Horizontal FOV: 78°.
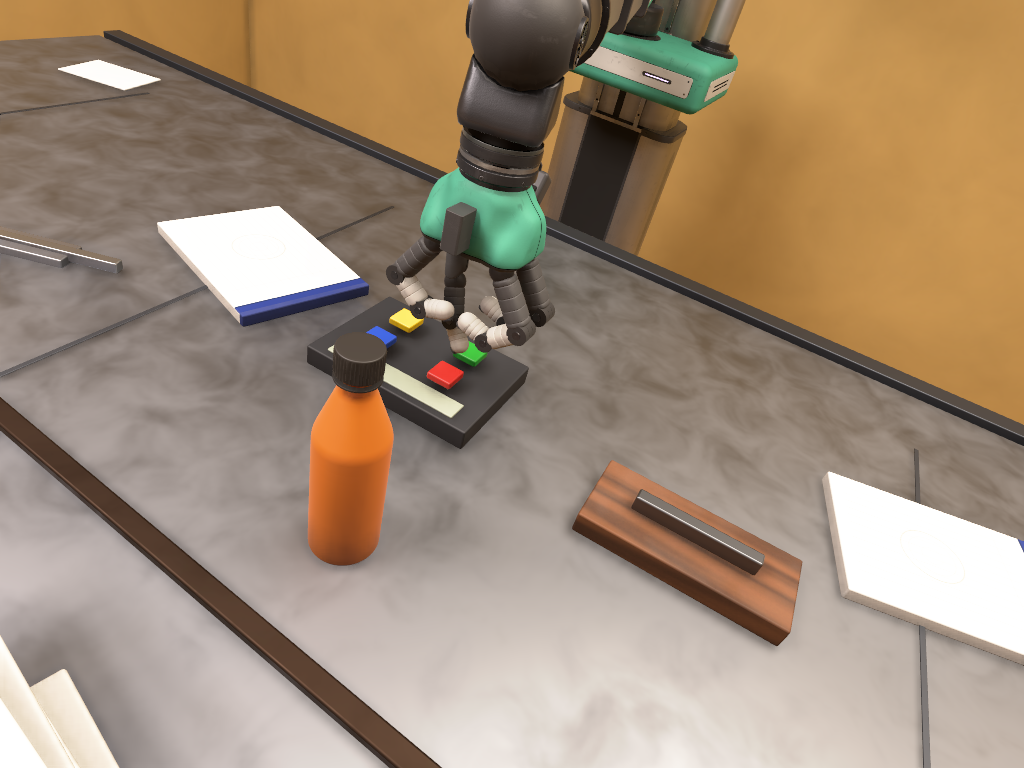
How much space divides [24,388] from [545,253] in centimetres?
63.2

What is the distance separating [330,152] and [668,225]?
5.489 feet

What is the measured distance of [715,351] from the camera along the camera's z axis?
0.808 meters

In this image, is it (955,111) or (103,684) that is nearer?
(103,684)

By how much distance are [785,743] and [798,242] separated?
2.122 metres

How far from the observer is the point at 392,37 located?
2.584 meters

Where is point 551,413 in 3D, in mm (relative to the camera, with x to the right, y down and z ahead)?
(40, 30, 640)

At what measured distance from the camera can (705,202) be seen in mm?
2315

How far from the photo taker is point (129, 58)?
1156mm

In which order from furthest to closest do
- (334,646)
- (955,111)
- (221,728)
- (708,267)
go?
(708,267), (955,111), (334,646), (221,728)

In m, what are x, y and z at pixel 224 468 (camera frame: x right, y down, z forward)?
(-0.228, 0.067, 0.499)

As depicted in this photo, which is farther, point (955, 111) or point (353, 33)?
point (353, 33)

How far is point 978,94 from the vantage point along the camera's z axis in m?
1.816

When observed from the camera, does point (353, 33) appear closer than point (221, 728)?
No

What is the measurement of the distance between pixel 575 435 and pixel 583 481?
0.060 m

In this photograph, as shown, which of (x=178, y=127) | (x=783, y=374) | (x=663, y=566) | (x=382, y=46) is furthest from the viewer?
(x=382, y=46)

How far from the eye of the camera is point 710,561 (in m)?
0.506

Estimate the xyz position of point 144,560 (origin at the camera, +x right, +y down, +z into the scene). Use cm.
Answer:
(-24.9, 12.0, 42.6)

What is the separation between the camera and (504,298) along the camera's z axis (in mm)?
474

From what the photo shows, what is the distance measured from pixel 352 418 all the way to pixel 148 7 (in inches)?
113.66

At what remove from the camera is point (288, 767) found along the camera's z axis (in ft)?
1.154

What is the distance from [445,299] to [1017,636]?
0.560 m

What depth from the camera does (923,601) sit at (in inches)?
21.06
